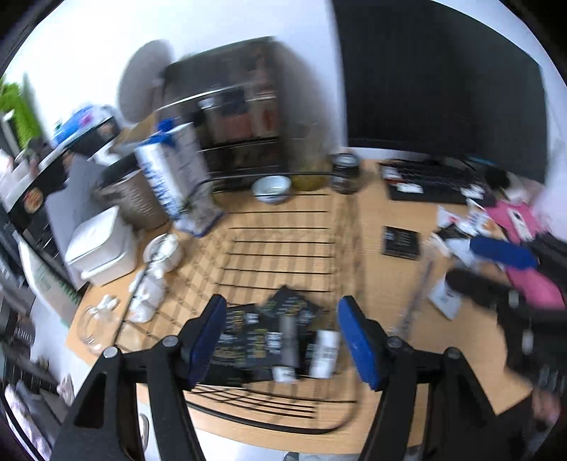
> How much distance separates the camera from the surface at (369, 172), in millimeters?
464
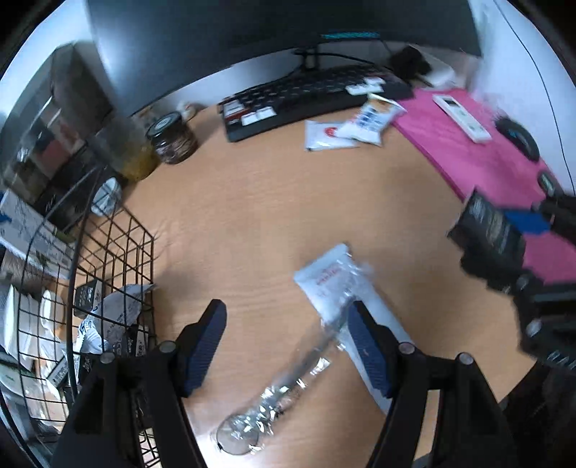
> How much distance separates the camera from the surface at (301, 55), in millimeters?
296
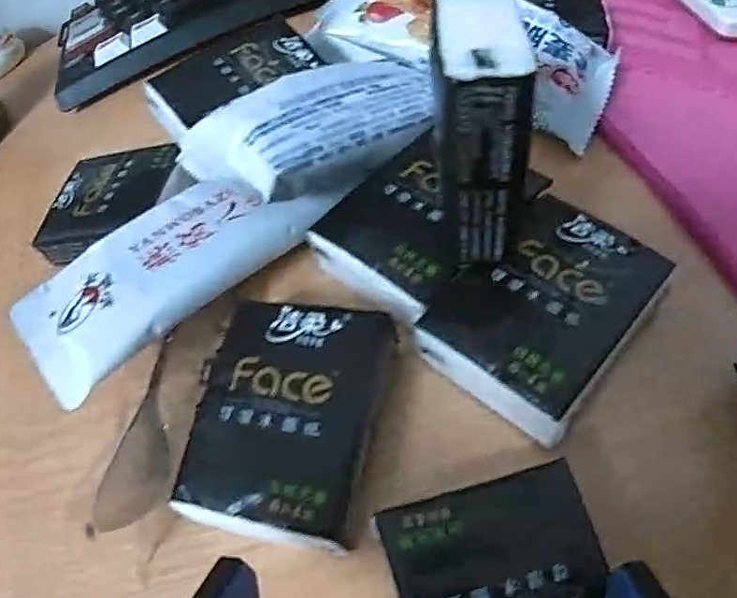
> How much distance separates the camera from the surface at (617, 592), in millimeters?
92
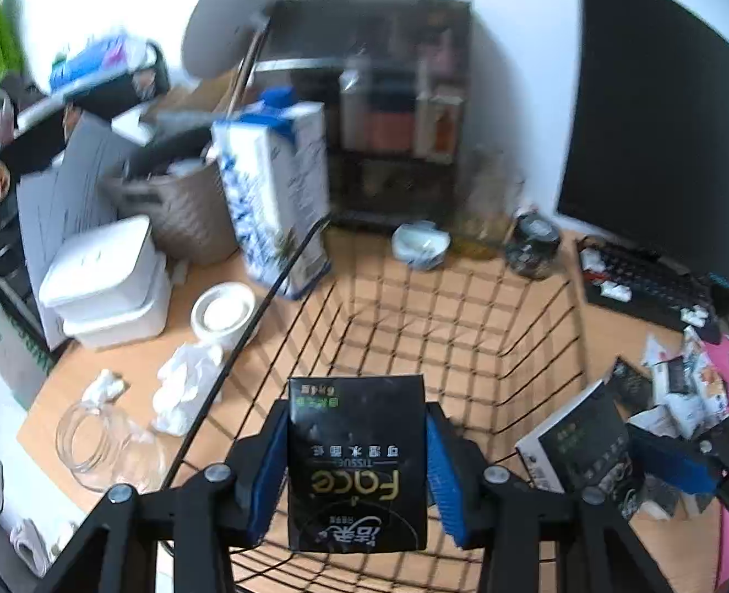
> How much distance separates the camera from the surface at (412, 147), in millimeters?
352
